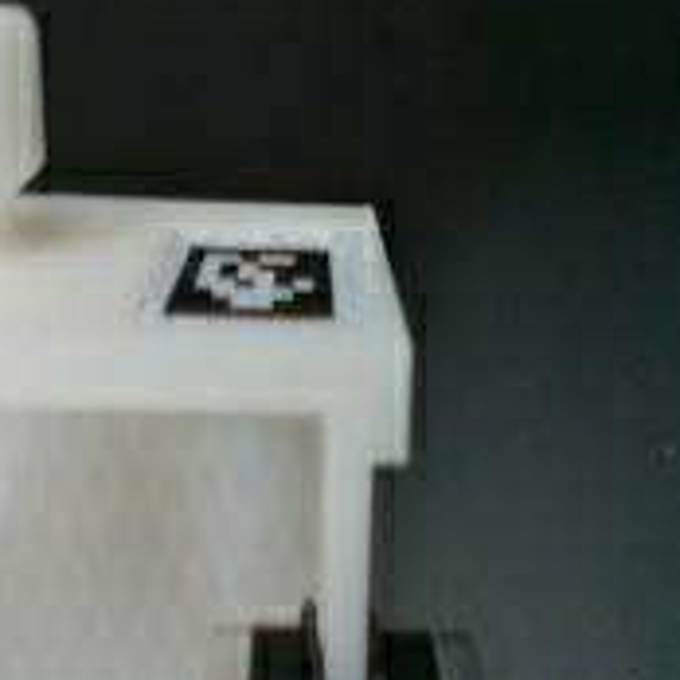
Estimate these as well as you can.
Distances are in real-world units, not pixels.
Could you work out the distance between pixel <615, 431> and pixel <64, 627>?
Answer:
approximately 107 mm
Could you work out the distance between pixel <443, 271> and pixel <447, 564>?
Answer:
approximately 33 mm
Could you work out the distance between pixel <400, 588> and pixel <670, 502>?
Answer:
approximately 51 mm
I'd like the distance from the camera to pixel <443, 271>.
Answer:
approximately 114 mm
